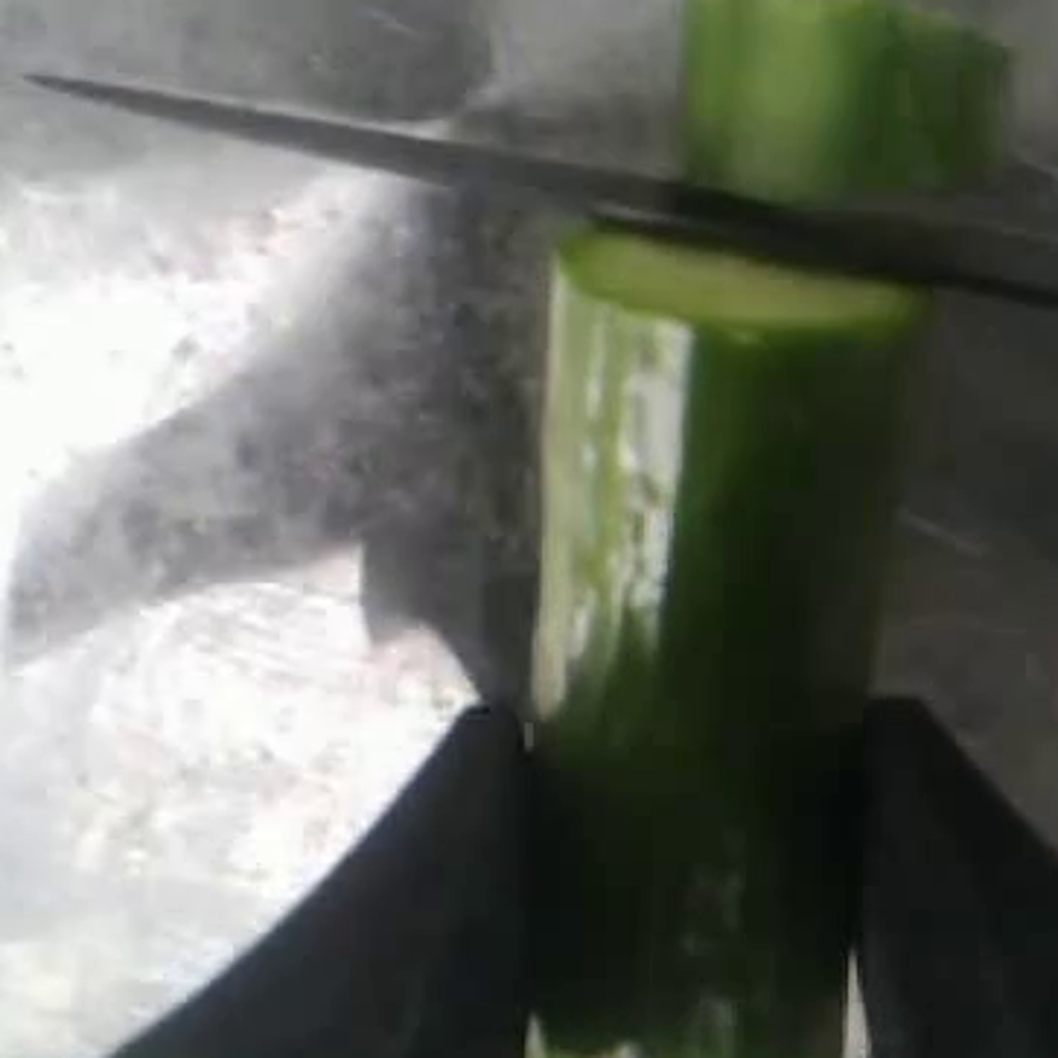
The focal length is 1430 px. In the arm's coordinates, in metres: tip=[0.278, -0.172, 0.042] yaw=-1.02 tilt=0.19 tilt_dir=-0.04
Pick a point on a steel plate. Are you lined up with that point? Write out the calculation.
Steel plate: pixel (97, 520)
Going straight down, the gripper lands at: (692, 807)
Gap right in the image ≈ -0.051 m
Gap up in the image ≈ 0.021 m
Image right, in the arm's axes = (cos(yaw), sin(yaw)) = (cos(-1.02), sin(-1.02)) = (0.523, -0.852)
Image up, in the arm's axes = (-sin(yaw), cos(yaw)) = (0.852, 0.523)
Move = gap right × image right + gap up × image up = -0.051 × (0.523, -0.852) + 0.021 × (0.852, 0.523) = (-0.009, 0.054) m
Target = tip + move = (0.278, -0.172) + (-0.009, 0.054) = (0.269, -0.118) m
Distance to move = √((-0.009)² + 0.054²) = 0.055 m
Lined up (within 0.02 m)? 0.055 ≥ 0.02, so no
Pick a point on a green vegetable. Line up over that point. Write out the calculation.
Green vegetable: pixel (721, 578)
Going straight down, the gripper lands at: (692, 807)
Gap right in the image ≈ 0.000 m
Gap up in the image ≈ 0.027 m
Image right, in the arm's axes = (cos(yaw), sin(yaw)) = (cos(-1.02), sin(-1.02)) = (0.523, -0.852)
Image up, in the arm's axes = (-sin(yaw), cos(yaw)) = (0.852, 0.523)
Move = gap right × image right + gap up × image up = 0.000 × (0.523, -0.852) + 0.027 × (0.852, 0.523) = (0.023, 0.014) m
Target = tip + move = (0.278, -0.172) + (0.023, 0.014) = (0.301, -0.158) m
Distance to move = √(0.023² + 0.014²) = 0.027 m
Lined up before the move (within 0.02 m)? 0.027 ≥ 0.02, so no
